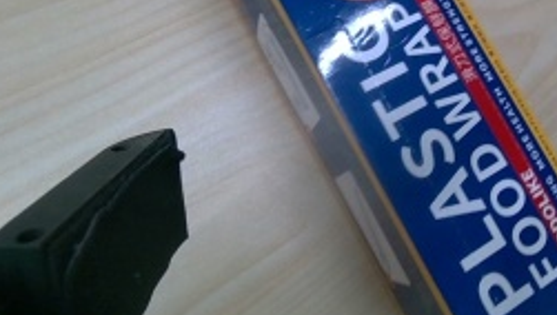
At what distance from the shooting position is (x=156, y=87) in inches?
6.70

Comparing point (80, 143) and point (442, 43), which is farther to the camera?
point (80, 143)

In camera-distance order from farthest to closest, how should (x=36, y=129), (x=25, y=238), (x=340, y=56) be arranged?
(x=36, y=129)
(x=340, y=56)
(x=25, y=238)

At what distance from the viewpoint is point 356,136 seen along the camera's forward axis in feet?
0.402

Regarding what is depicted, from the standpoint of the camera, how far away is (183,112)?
17.0 cm

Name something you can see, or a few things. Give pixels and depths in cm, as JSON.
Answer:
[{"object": "box", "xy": [413, 118], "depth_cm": 12.3}]

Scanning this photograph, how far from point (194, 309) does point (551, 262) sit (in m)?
0.107

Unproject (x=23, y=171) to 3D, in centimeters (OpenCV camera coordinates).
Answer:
(-7.7, 0.4, 16.2)

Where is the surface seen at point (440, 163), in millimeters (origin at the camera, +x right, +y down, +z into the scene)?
(43, 2, 122)

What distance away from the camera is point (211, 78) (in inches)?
6.79

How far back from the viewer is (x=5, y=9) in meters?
0.169

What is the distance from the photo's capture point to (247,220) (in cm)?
16.6

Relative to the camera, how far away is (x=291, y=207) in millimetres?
168

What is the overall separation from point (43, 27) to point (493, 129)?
0.147 meters

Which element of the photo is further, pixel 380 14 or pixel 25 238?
pixel 380 14

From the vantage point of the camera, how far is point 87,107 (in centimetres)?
16.7

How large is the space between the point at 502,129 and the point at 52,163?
0.450 feet
